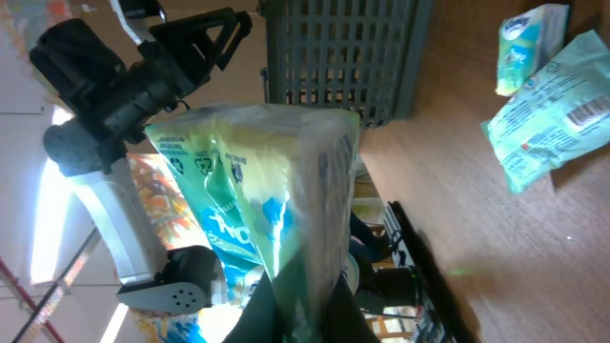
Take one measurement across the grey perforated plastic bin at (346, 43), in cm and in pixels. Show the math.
Actual size: about 27.3 cm
Opposite edges: (268, 64), (417, 64)
Size in the image = 417 - 268 = 149 px
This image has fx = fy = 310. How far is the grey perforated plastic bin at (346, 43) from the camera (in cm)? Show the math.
Depth = focal length * actual size / size in the image = 310 * 27.3 / 149 = 56.8 cm
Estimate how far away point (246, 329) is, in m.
0.060
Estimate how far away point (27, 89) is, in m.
1.716
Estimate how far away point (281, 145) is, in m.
0.063
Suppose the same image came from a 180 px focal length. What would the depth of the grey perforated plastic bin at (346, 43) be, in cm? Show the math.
Depth = focal length * actual size / size in the image = 180 * 27.3 / 149 = 33.0 cm
